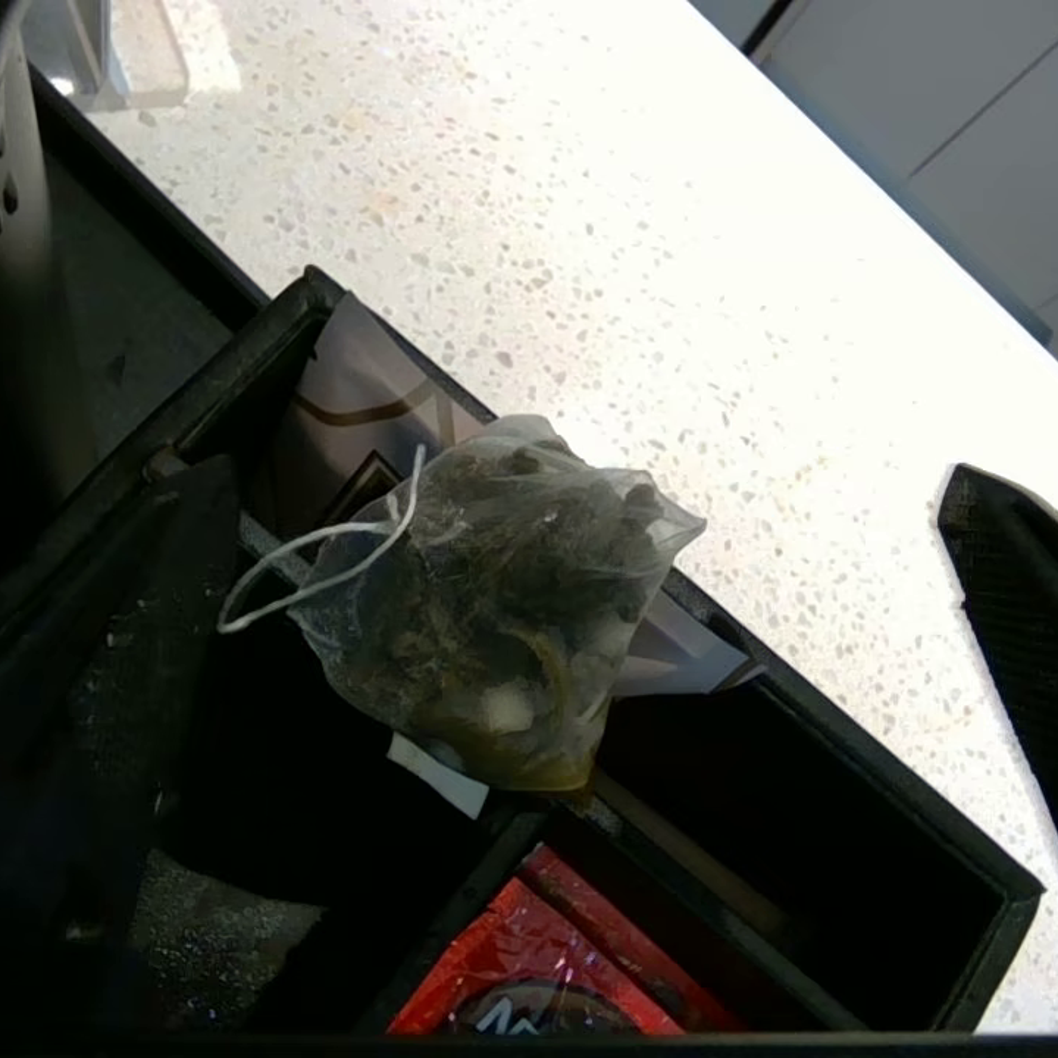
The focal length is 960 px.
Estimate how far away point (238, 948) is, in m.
0.193
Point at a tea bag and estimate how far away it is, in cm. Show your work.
Pixel: (491, 603)
Opposite edges: (413, 744), (565, 444)
Span in the image = √((565 − 413)² + (744 − 444)²) = 336 px
Actual span ≈ 4.7 cm
Distance from the camera = focal length × actual span / span in the image = 960 × 4.7 / 336 = 13.4 cm
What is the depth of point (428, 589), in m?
0.125
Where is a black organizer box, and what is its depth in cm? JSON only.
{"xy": [994, 901], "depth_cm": 16.6}
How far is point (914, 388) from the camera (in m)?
0.337
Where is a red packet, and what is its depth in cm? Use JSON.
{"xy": [526, 976], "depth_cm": 17.3}
